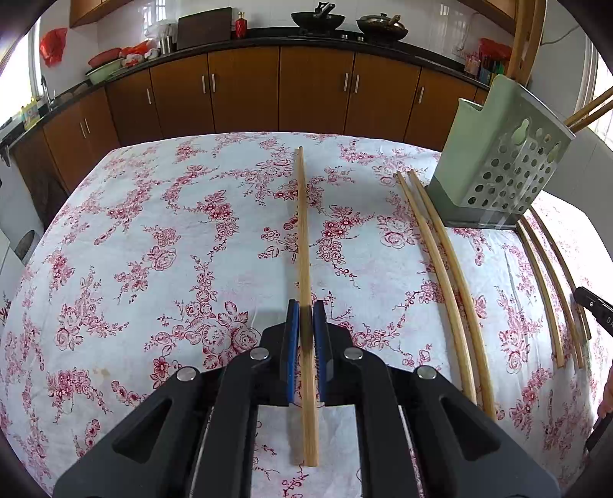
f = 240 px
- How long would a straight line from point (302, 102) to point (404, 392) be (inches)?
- 52 in
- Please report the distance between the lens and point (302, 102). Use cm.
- 109 cm
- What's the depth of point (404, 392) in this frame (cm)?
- 7 cm
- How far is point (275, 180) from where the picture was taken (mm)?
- 202 mm
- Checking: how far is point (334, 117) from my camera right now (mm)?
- 1153 mm
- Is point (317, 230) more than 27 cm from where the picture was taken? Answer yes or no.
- no
